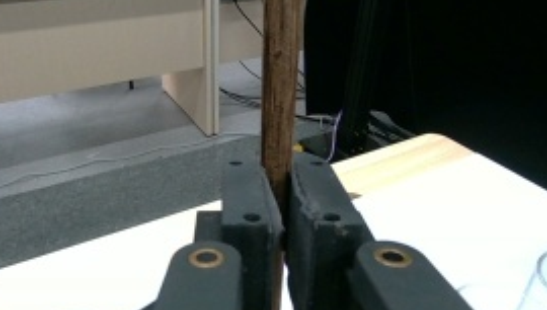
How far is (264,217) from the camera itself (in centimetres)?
8.1

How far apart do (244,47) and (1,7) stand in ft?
2.929

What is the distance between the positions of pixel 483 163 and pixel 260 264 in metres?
0.626

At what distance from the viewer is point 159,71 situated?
166.8 cm

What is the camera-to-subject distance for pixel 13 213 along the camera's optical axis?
4.658 ft

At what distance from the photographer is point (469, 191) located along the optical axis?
573 mm

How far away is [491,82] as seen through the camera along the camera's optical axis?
4.454ft

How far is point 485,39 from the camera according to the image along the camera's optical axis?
52.36 inches

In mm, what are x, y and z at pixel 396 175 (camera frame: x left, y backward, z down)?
(-168, -627, 28)

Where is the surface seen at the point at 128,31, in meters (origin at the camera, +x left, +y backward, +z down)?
(0.513, -1.511, -0.436)

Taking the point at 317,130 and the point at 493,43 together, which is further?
the point at 317,130

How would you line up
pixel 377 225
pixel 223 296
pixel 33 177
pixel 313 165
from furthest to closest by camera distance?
pixel 33 177 > pixel 377 225 > pixel 313 165 > pixel 223 296

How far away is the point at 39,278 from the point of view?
42.7 cm

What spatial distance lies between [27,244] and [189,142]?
779 mm

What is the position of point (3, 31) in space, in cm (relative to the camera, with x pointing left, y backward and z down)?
(83.4, -128.2, -38.2)

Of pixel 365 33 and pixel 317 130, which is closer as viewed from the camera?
pixel 365 33

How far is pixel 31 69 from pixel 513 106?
1500 mm

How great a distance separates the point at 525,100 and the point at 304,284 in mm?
1401

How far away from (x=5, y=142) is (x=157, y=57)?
0.793m

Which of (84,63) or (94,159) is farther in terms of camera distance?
(94,159)

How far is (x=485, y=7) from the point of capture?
4.264 feet

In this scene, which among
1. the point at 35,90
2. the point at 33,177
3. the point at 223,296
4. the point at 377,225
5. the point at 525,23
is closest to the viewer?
the point at 223,296

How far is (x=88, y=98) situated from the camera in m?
2.182
